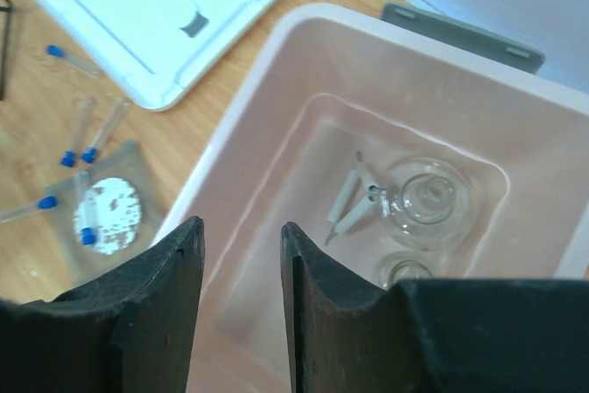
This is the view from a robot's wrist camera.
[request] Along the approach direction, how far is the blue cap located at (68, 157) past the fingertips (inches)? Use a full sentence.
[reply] Along the tool axis, the blue cap located at (68, 157) sits beyond the tool tip by 8.2 inches.
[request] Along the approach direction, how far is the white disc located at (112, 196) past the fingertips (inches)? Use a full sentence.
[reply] Along the tool axis, the white disc located at (112, 196) sits beyond the tool tip by 6.6 inches.
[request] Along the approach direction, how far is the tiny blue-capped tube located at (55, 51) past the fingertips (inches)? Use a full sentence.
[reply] Along the tool axis, the tiny blue-capped tube located at (55, 51) sits beyond the tool tip by 13.1 inches.
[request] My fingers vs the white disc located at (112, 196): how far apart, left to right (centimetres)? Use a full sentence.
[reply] With respect to the gripper tips, the lateral displacement of the white disc located at (112, 196) is 15.3 centimetres left.
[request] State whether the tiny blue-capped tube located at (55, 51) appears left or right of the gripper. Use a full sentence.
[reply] Measured against the claw, the tiny blue-capped tube located at (55, 51) lies left.
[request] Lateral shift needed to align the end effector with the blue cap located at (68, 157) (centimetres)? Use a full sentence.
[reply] The lateral offset of the blue cap located at (68, 157) from the gripper fingertips is 20.8 centimetres left.
